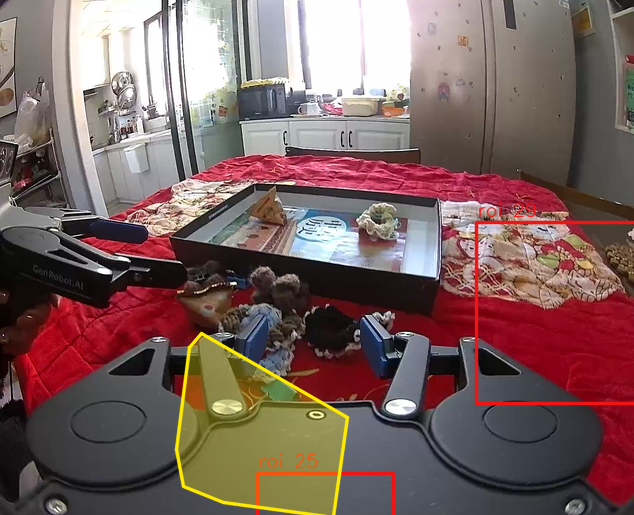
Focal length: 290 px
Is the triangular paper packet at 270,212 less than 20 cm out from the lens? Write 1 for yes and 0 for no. 0
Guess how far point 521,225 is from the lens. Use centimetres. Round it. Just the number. 40
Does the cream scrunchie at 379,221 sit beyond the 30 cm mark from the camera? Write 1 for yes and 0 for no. 1
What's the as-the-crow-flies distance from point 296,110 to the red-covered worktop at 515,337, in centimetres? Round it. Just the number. 226
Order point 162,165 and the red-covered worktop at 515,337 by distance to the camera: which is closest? red-covered worktop at 515,337
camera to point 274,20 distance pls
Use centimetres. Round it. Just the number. 198
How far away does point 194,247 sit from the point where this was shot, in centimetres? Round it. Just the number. 33
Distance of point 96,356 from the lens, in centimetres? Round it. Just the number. 22
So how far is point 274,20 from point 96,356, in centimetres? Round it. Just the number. 274
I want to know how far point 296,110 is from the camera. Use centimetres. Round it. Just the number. 212
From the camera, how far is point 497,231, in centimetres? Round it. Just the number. 39
